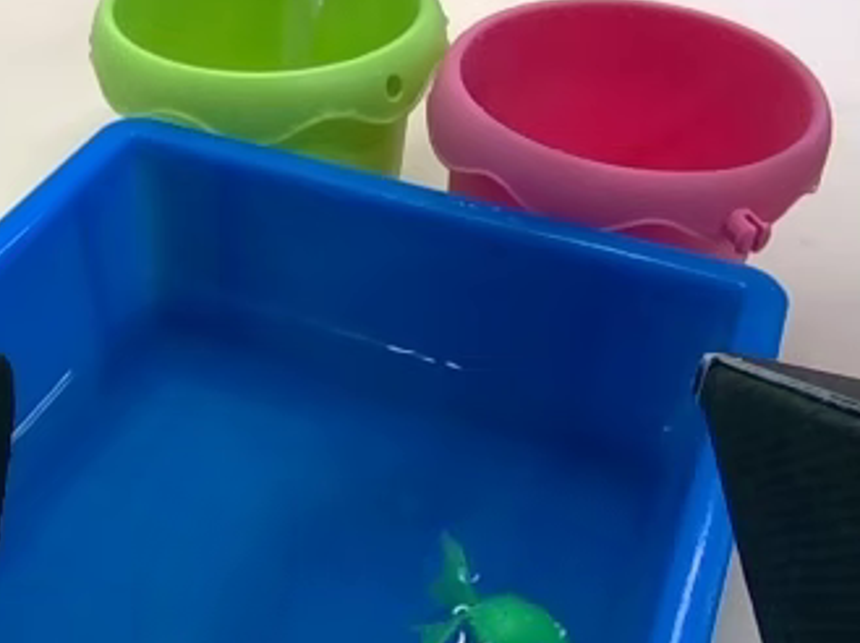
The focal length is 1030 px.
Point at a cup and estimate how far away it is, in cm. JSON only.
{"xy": [649, 121], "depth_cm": 35.0}
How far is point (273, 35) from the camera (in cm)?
39.1
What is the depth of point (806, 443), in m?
0.08
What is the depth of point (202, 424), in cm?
32.2
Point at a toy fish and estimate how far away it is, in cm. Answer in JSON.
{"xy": [516, 631], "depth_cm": 25.6}
